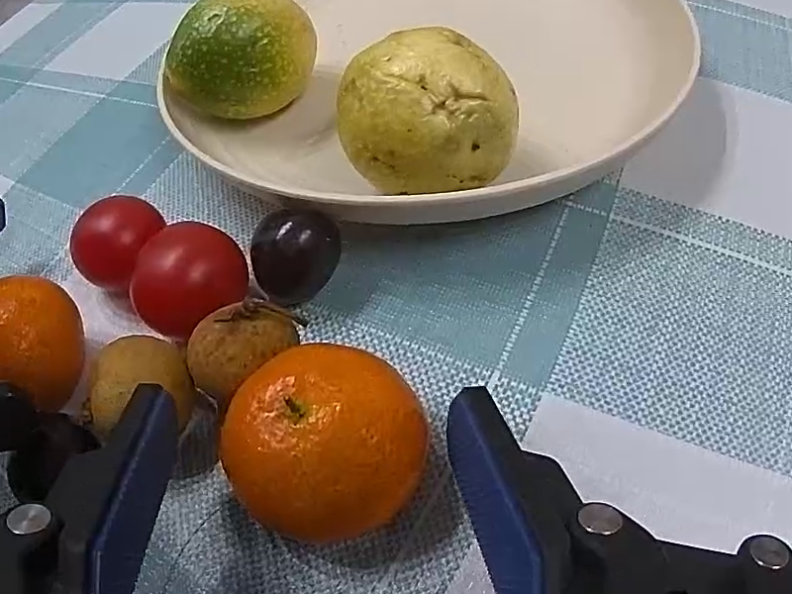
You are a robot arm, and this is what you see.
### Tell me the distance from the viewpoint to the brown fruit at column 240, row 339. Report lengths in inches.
Depth: 5.3 in.

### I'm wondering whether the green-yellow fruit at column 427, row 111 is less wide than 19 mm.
Nope

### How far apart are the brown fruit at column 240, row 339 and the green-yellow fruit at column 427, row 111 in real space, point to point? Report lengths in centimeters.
Just about 6.9 cm.

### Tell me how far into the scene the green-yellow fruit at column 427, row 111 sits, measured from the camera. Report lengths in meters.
I'd estimate 0.140 m.

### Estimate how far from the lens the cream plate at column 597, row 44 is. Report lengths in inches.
About 7.9 in from the camera.

